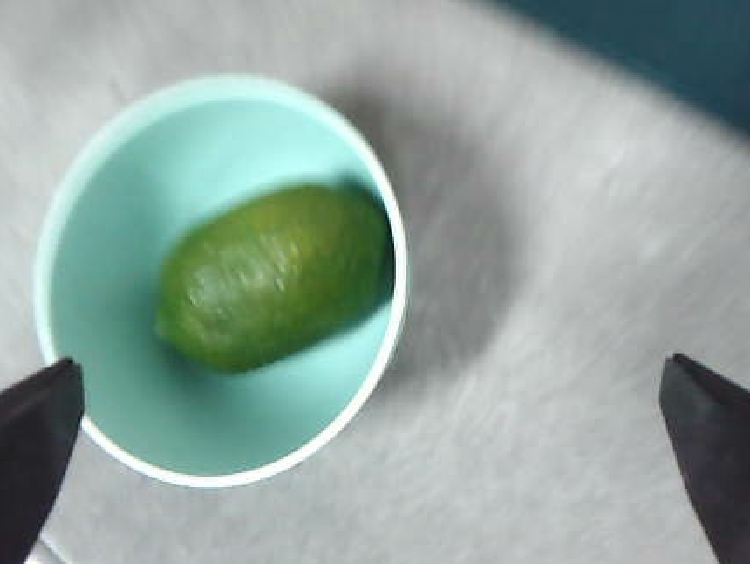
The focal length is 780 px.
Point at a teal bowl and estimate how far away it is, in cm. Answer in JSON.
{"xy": [215, 142], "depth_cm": 27.1}
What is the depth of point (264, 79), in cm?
30.6
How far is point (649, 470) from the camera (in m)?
0.240
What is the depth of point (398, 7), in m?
0.297
